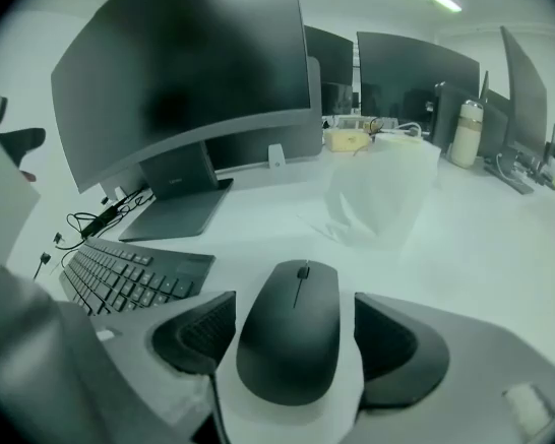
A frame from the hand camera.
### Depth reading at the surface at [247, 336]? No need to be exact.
9 cm

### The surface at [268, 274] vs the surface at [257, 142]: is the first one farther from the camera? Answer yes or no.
No

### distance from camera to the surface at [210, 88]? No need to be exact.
14 cm

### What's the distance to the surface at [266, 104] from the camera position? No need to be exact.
15 cm

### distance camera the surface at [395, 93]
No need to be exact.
38 cm

